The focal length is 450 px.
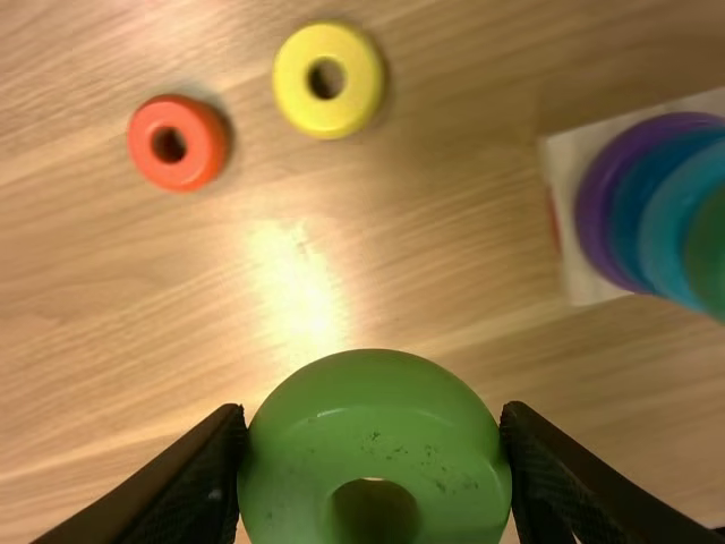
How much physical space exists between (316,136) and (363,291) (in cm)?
8.3

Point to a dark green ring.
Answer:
(707, 254)

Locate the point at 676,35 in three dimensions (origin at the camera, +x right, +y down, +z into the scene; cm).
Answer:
(13.9, -10.5, 19.6)

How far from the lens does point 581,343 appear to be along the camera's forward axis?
24.3cm

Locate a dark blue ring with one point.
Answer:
(625, 214)

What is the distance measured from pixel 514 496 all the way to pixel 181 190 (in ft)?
0.619

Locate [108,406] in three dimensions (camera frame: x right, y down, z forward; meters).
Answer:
(-0.155, 0.082, 0.264)

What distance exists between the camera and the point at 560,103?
20.6cm

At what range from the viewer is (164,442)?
27.1 cm

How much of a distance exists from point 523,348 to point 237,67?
205 millimetres

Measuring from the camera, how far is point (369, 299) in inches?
9.38

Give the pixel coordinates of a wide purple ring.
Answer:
(594, 214)

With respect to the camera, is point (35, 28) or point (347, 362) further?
point (35, 28)

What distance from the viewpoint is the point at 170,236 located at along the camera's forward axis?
9.07 inches

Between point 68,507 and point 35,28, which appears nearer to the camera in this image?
point 35,28

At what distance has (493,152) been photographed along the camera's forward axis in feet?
0.700

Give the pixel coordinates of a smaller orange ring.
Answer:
(203, 143)

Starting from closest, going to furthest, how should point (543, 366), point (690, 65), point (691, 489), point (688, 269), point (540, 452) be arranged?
point (540, 452)
point (688, 269)
point (690, 65)
point (543, 366)
point (691, 489)

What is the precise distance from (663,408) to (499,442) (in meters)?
0.234

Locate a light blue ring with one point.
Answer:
(660, 226)

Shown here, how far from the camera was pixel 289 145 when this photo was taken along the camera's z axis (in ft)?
0.704

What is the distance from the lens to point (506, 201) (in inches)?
8.67

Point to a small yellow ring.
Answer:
(329, 117)
